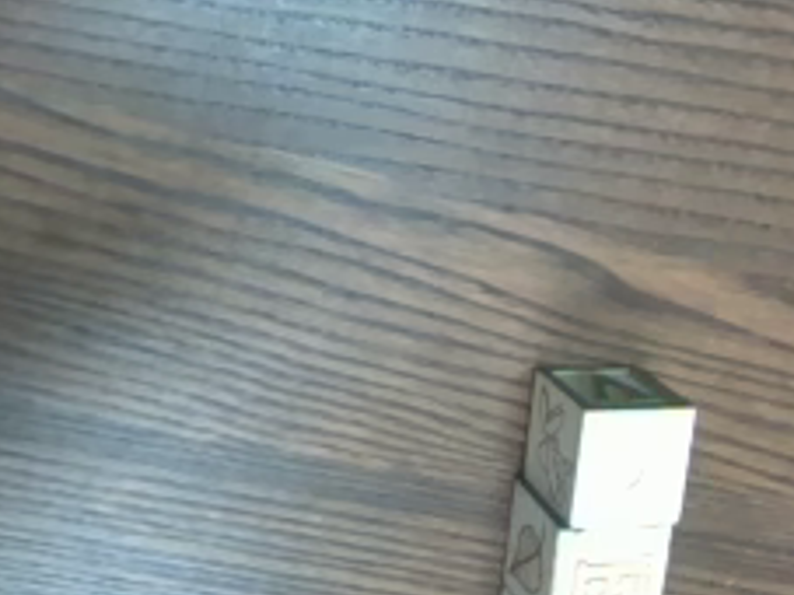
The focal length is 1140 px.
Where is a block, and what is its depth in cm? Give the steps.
Pixel: (613, 425)
Edges: (526, 449), (690, 449)
Apparent size = 690 - 526 = 164 px
Real size ~ 4.0 cm
Distance = focal length * real size / apparent size = 1140 * 4.0 / 164 = 27.8 cm
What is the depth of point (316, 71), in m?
0.27
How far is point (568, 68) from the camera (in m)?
0.28
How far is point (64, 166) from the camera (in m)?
0.26
